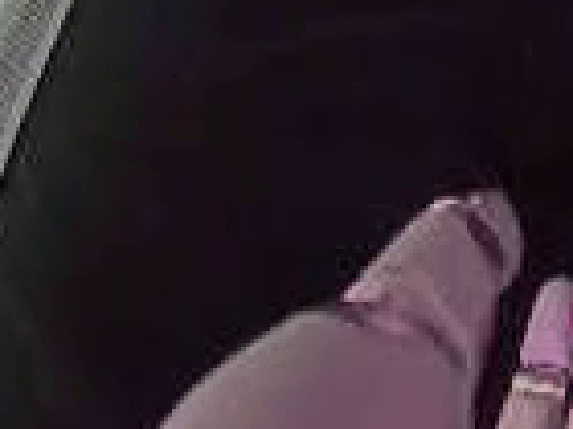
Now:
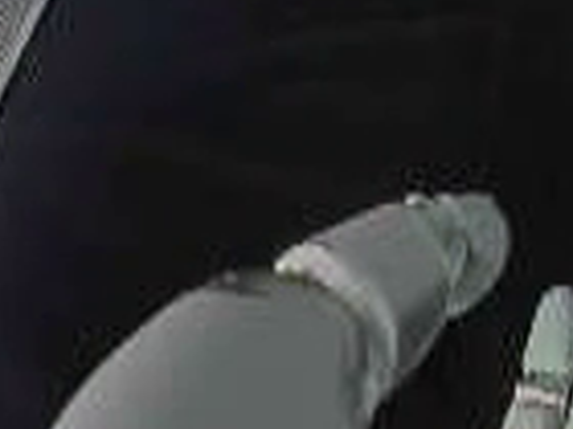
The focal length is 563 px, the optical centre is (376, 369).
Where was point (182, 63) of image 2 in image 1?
[212, 59]
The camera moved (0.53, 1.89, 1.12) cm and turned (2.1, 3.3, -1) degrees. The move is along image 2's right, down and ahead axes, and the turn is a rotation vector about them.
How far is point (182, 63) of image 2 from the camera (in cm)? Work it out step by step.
Match in image 1: (212, 59)
Lens distortion: too large to triangulate
Estimated depth: about 83.2 cm
